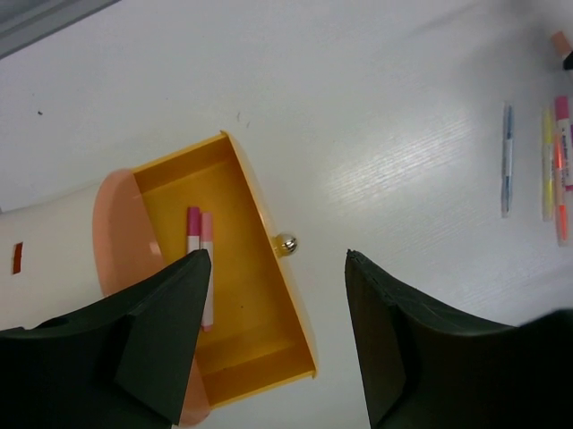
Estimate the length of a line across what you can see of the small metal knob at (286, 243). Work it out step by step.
Physical span: about 2.1 cm
Edges: (285, 233), (289, 255)
Apparent span = sqrt((289 - 285)^2 + (255 - 233)^2) = 22 px
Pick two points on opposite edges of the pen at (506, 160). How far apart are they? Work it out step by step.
Physical span: about 14.7 cm
Edges: (505, 216), (509, 105)
Apparent span = sqrt((509 - 505)^2 + (216 - 105)^2) = 111 px
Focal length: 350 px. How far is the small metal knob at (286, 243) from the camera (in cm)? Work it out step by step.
Distance from the camera = focal length * physical span / apparent span = 350 * 2.1 / 22 = 33.4 cm
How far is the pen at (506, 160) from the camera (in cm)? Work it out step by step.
Distance from the camera = focal length * physical span / apparent span = 350 * 14.7 / 111 = 46.4 cm
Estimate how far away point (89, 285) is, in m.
0.216
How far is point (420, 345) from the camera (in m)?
0.067
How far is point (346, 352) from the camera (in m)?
0.459
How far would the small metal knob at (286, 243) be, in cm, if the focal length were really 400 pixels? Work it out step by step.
Distance from the camera = focal length * physical span / apparent span = 400 * 2.1 / 22 = 38.2 cm
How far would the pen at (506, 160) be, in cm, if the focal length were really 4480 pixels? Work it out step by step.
Distance from the camera = focal length * physical span / apparent span = 4480 * 14.7 / 111 = 593.3 cm
